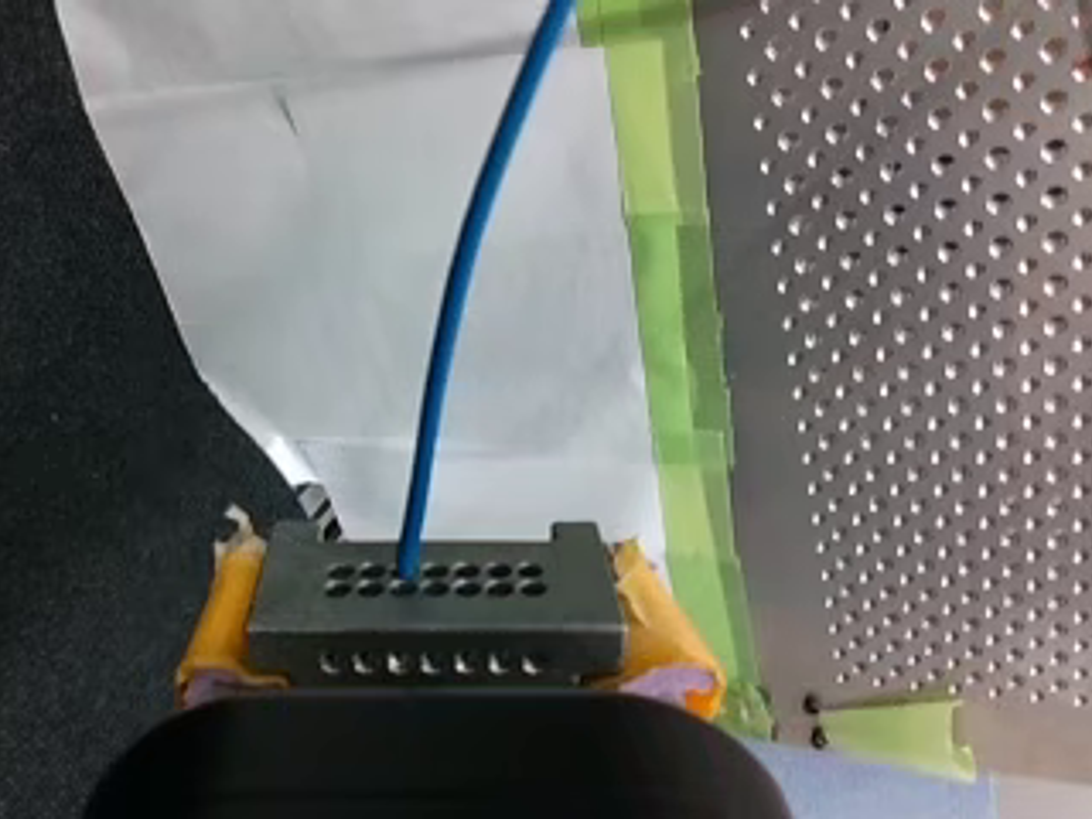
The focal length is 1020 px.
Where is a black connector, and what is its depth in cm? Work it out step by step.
Position in the image: (441, 598)
Endpoints: (254, 605), (615, 605)
Apparent size = 615 - 254 = 361 px
True size ≈ 4.0 cm
Depth = focal length * true size / apparent size = 1020 * 4.0 / 361 = 11.3 cm
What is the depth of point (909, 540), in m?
0.543
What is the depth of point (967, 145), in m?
0.427
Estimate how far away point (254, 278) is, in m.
0.652
